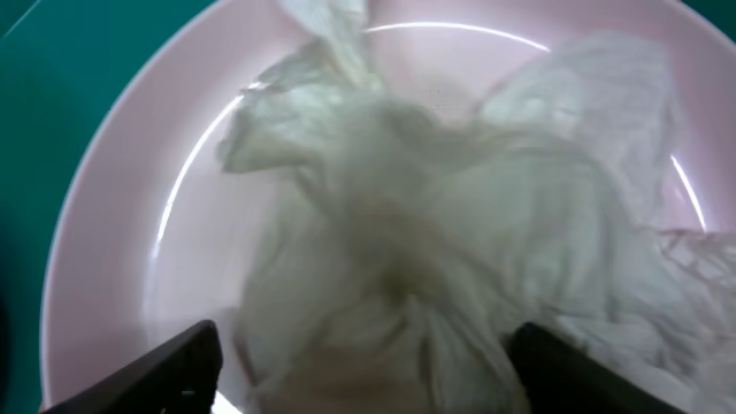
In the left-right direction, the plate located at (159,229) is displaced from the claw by 2.3 inches to the left.
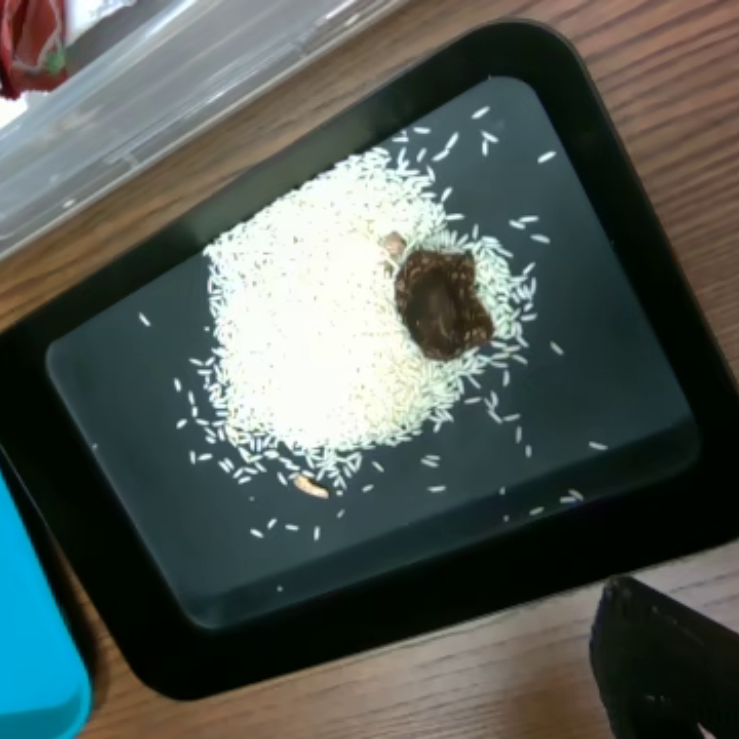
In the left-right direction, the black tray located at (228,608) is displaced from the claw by 0.9 inches to the left.
